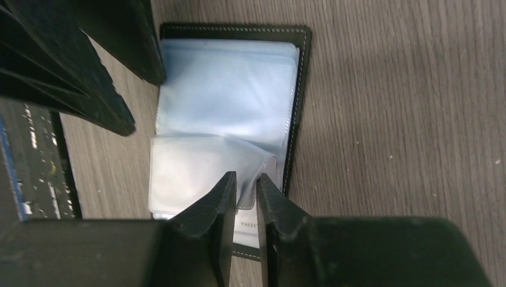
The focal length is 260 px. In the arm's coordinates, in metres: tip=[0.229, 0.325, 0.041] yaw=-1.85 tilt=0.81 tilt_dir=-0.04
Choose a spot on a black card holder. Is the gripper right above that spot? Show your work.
Black card holder: pixel (296, 35)
Where the gripper would land: (249, 174)
Gap right in the picture ≈ 0.026 m
Gap up in the picture ≈ 0.086 m
Picture right, in the arm's axes = (cos(yaw), sin(yaw)) = (cos(-1.85), sin(-1.85)) = (-0.276, -0.961)
Picture up, in the arm's axes = (-sin(yaw), cos(yaw)) = (0.961, -0.276)
Move = gap right · picture right + gap up · picture up = 0.026 · (-0.276, -0.961) + 0.086 · (0.961, -0.276) = (0.075, -0.049) m
Target = tip + move = (0.229, 0.325) + (0.075, -0.049) = (0.304, 0.276) m
Length of the move = √(0.075² + (-0.049)²) = 0.090 m
Lined up (within 0.02 m)? 0.090 ≥ 0.02, so no
